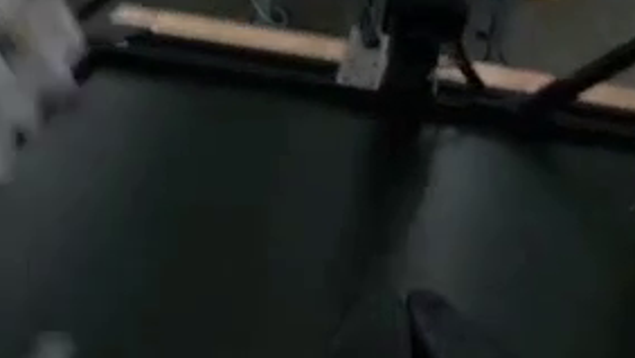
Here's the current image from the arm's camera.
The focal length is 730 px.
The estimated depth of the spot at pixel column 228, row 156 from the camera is 70.9 cm.
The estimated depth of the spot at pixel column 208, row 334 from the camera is 50.4 cm.
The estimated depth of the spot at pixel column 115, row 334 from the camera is 49.6 cm.
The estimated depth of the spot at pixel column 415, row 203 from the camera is 67.0 cm.
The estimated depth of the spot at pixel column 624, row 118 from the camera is 84.8 cm.
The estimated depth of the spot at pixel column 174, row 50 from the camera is 88.9 cm.
